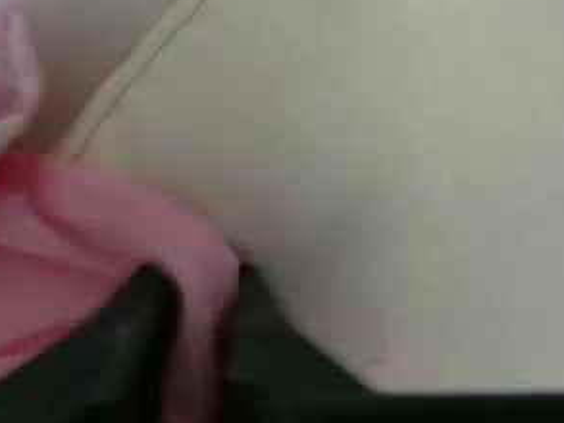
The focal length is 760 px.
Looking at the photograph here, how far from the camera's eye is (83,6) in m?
0.187

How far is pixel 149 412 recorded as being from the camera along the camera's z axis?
10.8cm

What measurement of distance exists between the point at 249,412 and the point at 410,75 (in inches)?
4.92

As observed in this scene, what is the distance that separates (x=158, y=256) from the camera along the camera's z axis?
143 mm

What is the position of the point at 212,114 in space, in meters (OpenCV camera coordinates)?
(-0.017, -0.023, 0.181)

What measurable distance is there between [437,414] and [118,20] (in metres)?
0.172

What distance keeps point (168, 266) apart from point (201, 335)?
1.8 centimetres

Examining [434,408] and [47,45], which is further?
[47,45]

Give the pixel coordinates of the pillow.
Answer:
(512,89)

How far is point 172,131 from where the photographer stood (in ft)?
0.591

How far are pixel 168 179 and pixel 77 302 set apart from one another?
4.3cm

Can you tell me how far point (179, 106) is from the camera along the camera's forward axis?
0.179 metres

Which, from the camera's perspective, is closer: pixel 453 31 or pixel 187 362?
pixel 187 362

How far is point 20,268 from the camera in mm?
157

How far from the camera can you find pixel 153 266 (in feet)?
0.459

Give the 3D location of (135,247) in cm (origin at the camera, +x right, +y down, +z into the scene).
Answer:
(-2.9, 0.7, 14.9)

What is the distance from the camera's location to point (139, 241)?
0.149 meters

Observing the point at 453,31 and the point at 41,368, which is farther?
the point at 453,31
